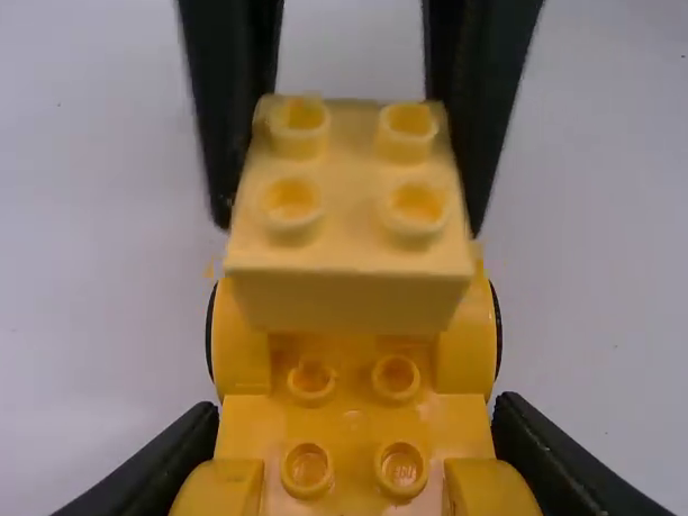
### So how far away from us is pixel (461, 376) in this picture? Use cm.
8.2 centimetres.

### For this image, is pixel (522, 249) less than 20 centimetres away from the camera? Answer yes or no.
Yes.

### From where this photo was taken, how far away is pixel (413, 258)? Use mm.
58 millimetres.

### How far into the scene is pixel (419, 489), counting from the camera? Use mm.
71 millimetres.

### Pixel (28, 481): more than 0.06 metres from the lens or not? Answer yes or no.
Yes.

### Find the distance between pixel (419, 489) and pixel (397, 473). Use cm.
0.5 centimetres.

